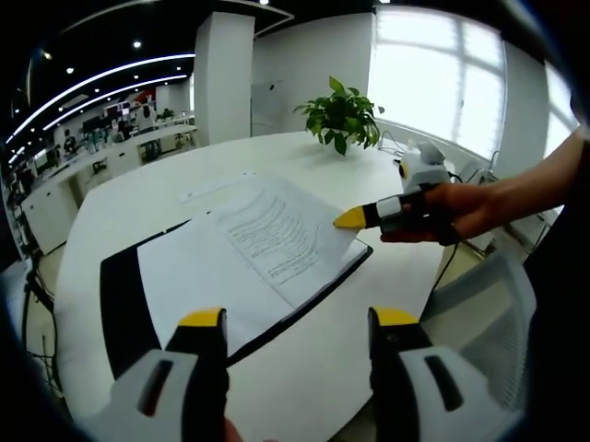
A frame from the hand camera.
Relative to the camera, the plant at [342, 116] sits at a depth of 76 centimetres.
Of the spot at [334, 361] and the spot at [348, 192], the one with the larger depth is the spot at [348, 192].
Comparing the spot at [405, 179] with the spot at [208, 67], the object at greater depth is the spot at [208, 67].
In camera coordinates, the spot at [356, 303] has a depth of 26 centimetres.
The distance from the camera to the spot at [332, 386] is 16 centimetres.
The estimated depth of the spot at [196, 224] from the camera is 38 centimetres.
